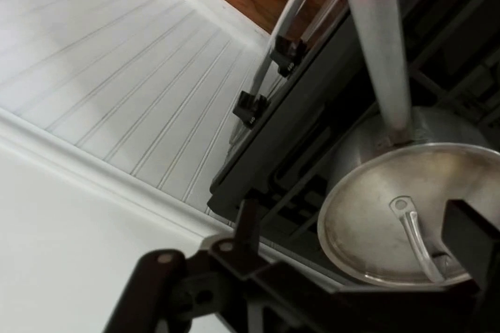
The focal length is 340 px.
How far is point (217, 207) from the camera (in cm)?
45.8
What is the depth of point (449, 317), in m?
0.09
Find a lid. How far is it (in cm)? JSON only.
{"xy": [421, 175], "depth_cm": 27.4}
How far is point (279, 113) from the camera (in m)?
0.36
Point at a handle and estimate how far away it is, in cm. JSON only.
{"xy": [432, 264], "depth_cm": 26.9}
